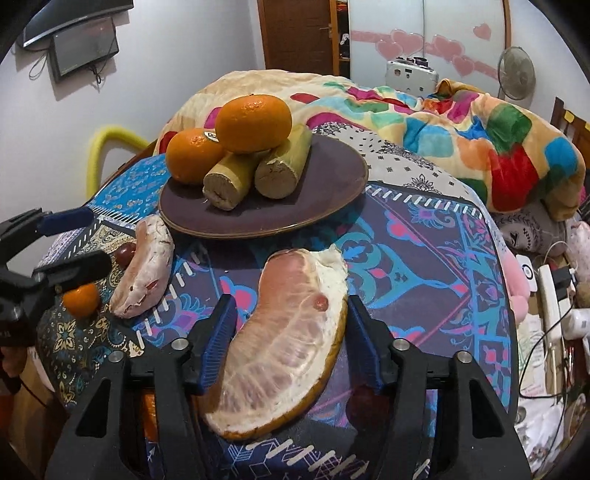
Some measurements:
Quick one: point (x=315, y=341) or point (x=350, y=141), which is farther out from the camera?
Point (x=350, y=141).
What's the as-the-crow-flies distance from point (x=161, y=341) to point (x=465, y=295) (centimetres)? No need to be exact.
19 cm.
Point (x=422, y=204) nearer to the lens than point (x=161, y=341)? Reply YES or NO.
NO.
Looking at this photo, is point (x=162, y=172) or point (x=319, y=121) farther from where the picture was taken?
Point (x=319, y=121).
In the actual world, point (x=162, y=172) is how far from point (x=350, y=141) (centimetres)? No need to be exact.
29 cm.
